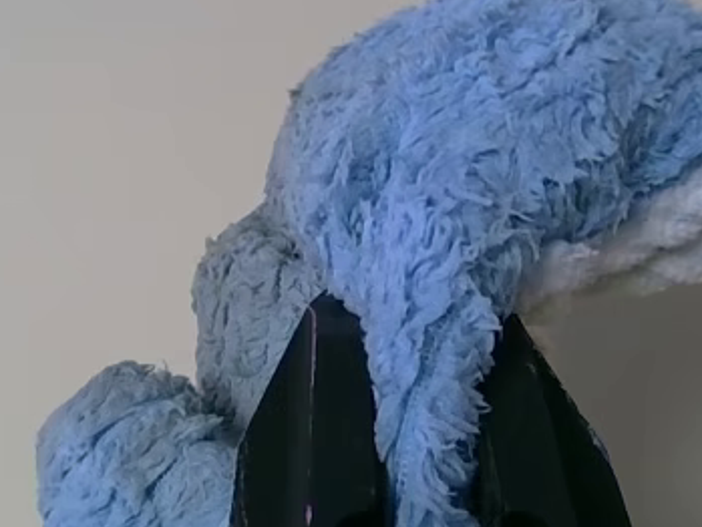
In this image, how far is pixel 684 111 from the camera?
0.350ft

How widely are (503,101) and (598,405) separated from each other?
6.29 inches

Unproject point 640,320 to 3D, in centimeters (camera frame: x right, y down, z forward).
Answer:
(9.0, 1.8, 24.8)

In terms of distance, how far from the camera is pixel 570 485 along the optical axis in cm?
8.2

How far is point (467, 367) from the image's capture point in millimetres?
90

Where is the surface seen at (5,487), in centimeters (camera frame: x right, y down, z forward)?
(-12.2, 7.9, 27.7)

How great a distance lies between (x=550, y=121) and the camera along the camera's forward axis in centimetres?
9.8

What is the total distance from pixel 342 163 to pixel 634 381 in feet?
0.531

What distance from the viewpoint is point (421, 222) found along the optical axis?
0.095 m

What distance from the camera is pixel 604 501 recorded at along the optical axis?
82mm

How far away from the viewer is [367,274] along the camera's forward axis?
0.101 meters

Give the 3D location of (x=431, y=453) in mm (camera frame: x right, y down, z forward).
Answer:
(9, 20, 86)

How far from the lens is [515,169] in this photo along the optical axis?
0.097 m

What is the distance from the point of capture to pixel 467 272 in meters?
0.092
